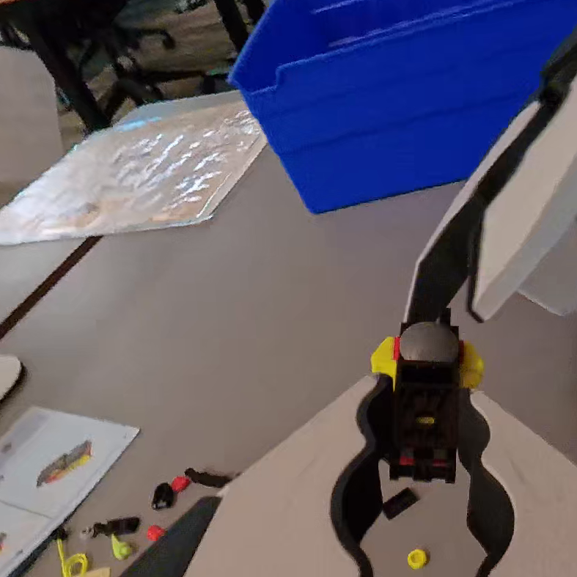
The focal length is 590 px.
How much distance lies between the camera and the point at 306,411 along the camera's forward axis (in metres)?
0.320

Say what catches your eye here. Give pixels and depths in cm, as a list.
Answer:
- blue bin [417,61]: 39.6 cm

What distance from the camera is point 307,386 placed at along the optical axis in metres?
0.336

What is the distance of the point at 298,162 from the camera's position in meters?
0.459

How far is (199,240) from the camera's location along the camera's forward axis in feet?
1.740

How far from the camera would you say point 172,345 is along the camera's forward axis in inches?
16.67

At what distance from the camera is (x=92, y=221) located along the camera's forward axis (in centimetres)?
63.4

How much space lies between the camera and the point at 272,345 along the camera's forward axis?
0.379 metres
